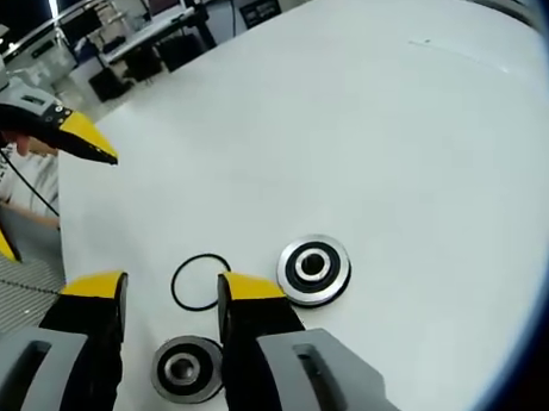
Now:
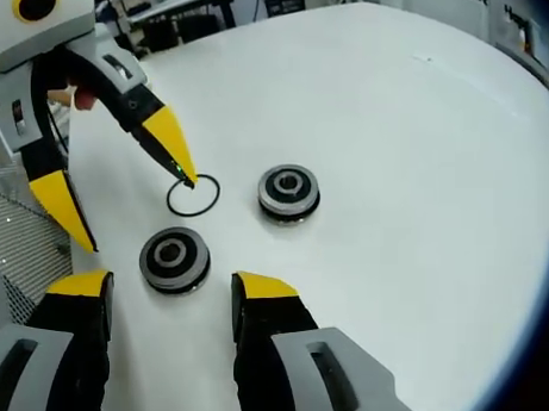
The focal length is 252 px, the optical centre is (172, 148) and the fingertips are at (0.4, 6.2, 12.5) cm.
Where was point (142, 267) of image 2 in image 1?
[154, 384]
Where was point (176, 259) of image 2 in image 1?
[190, 376]
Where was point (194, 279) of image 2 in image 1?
[211, 395]
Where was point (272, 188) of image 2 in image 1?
[293, 275]
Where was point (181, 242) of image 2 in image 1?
[193, 356]
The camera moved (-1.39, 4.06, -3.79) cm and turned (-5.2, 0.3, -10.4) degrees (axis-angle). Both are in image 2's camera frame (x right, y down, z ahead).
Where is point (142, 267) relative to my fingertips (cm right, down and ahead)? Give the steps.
Same point in image 1: (154, 384)
Lens distortion: too large to triangulate
Depth by eye ≈ 13.6 cm
Right of the camera ≈ -1.8 cm
Down from the camera ≈ 7.0 cm
From the fingertips = (right, down, depth) − fingertips = (-1.8, 7.0, 13.6) − (0.4, 6.2, 12.5) = (-2.2, 0.8, 1.1) cm
Between the fingers? maybe
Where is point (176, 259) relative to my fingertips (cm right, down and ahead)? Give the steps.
Same point in image 1: (190, 376)
Lens distortion: too large to triangulate
Depth by eye ≈ 13.3 cm
Right of the camera ≈ 0.3 cm
Down from the camera ≈ 6.3 cm
From the fingertips = (right, down, depth) − fingertips = (0.3, 6.3, 13.3) − (0.4, 6.2, 12.5) = (-0.1, 0.1, 0.8) cm
Between the fingers? maybe
